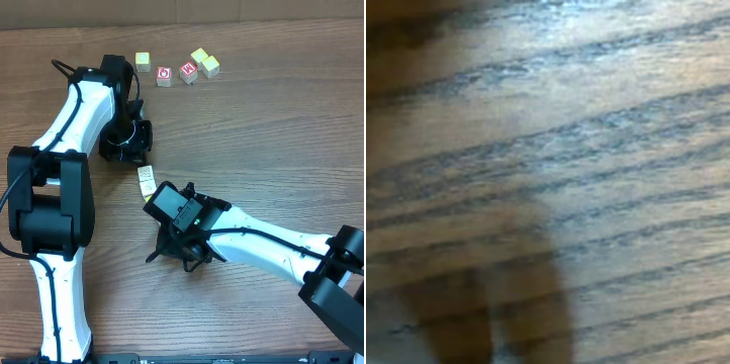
### how far away is the surface at (633, 134) from the camera in this shot
Report lengths in centimetres. Answer in a sentence.
That's 8.2 cm.

### Estimate the real-world distance between the surface at (613, 347) and the surface at (550, 259). Report lengths in centimetres. Tell me briefly.
Estimated: 2.1 cm.

### Which is closer to the camera if you compare the surface at (613, 347) and the surface at (380, 141)? Answer in a sentence.
The surface at (380, 141) is closer.

